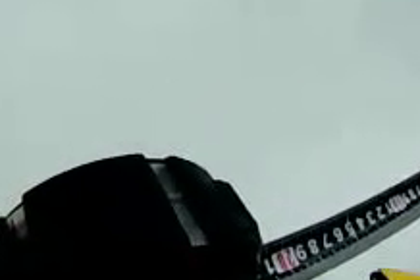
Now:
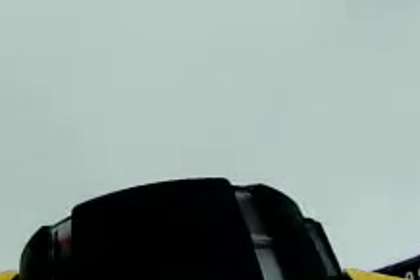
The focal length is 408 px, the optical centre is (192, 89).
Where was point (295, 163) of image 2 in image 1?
[216, 148]
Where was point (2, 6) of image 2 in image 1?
out of view
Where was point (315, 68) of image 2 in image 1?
[224, 62]
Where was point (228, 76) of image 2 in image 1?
[143, 79]
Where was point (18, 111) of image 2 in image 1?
out of view
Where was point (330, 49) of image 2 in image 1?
[238, 42]
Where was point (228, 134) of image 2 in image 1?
[150, 131]
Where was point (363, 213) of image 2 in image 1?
[286, 184]
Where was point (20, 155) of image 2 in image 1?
out of view
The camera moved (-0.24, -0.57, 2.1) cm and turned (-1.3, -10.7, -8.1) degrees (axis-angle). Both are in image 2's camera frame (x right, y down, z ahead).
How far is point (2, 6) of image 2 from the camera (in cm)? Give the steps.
In image 1: out of view, so can't triangulate
Depth ≈ 26.9 cm
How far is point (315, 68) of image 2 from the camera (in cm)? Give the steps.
In image 1: (224, 62)
Lens distortion: small
Corrected for the turn = (224, 62) rotated by (1.3, 10.7, 8.1) degrees = (307, 62)
Parallax in x = 307 − 315 = -8 px, too small to triangulate
Depth ≈ 31.1 cm
